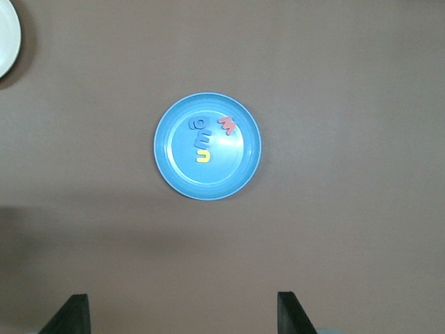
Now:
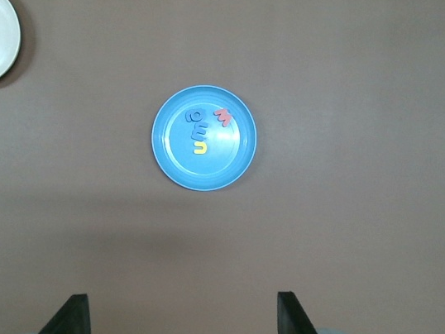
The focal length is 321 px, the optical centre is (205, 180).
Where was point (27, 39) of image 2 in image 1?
[28, 40]
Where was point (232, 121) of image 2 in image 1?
[236, 130]
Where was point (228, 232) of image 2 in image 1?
[230, 242]
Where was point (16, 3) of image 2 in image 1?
[16, 3]
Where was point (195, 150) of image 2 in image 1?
[198, 159]
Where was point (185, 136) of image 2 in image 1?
[188, 144]
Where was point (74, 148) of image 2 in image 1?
[73, 153]
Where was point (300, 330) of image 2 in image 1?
on the gripper
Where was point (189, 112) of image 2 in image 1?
[192, 120]
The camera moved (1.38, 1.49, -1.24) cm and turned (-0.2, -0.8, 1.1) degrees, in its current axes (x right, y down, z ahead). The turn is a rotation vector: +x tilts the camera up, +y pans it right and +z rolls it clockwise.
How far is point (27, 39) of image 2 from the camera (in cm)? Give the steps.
In image 1: (28, 40)
Lens distortion: small
Without the rotation = (28, 40) rotated by (0.2, 0.8, -1.1) degrees = (31, 43)
Disparity in x = 31 − 27 = 4 px, too small to triangulate
Depth by eye ≈ 62.5 cm
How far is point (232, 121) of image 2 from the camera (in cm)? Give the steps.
In image 1: (236, 130)
Lens distortion: small
Without the rotation = (236, 130) rotated by (0.2, 0.8, -1.1) degrees = (240, 128)
Disparity in x = 240 − 232 = 8 px, too small to triangulate
Depth by eye ≈ 61.4 cm
